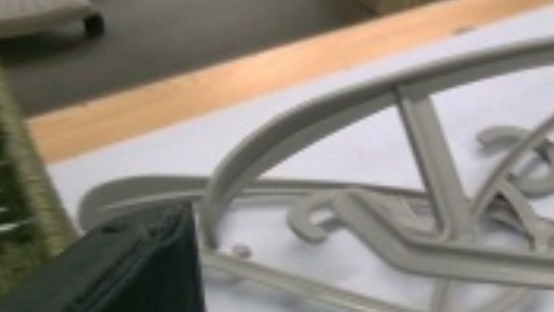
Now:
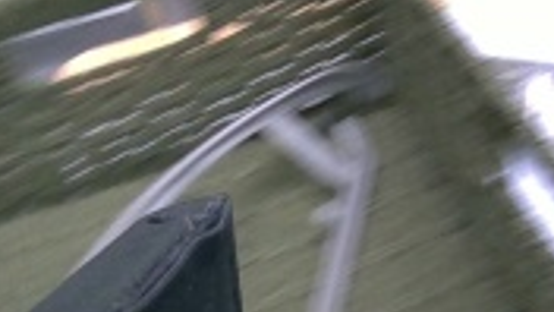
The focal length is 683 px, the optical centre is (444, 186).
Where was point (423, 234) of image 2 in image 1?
out of view
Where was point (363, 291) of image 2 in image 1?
out of view
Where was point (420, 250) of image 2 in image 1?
out of view
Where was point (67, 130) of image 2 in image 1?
out of view
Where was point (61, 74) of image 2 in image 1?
out of view
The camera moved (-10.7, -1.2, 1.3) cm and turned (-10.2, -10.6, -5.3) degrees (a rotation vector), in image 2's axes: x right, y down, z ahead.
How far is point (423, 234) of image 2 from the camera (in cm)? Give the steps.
Same point in image 1: out of view, so can't triangulate
Depth ~ 32.3 cm
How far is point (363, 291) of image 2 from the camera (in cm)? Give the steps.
Same point in image 1: out of view, so can't triangulate
Depth ~ 30.4 cm
